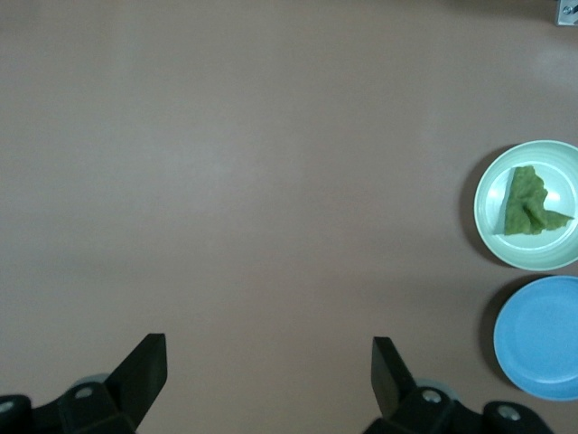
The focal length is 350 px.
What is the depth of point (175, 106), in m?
0.577
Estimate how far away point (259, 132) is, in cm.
57.1
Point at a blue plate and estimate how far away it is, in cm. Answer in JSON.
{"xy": [536, 325], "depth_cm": 55.9}
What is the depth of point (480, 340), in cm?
57.0
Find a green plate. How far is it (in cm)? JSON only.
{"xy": [548, 250], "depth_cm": 55.1}
